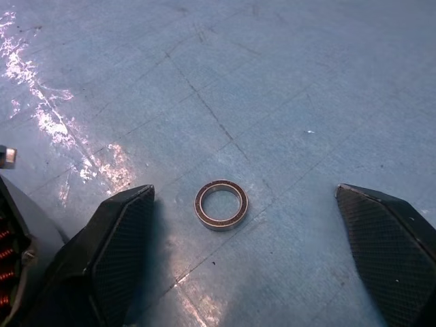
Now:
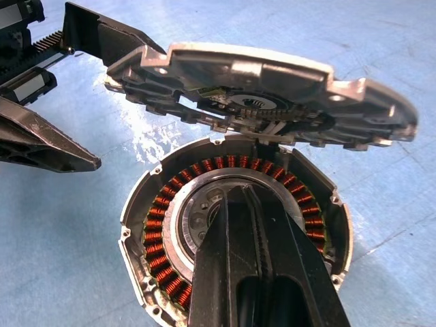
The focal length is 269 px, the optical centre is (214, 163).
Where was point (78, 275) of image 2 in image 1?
out of view
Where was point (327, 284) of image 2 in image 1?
on the gripper
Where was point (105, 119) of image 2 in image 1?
out of view
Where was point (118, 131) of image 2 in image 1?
out of view
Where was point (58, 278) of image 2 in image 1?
out of view
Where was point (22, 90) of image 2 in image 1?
out of view
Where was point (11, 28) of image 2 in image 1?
out of view
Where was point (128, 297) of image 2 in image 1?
out of view
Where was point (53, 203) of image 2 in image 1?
out of view
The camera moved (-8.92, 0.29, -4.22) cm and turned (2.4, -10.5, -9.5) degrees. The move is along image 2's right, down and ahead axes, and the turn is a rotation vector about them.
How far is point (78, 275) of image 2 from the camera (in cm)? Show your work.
Same point in image 1: out of view, so can't triangulate
Depth ≈ 13.8 cm
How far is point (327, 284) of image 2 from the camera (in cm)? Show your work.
Same point in image 1: it moves with the camera, so can't triangulate
Depth ≈ 5.8 cm
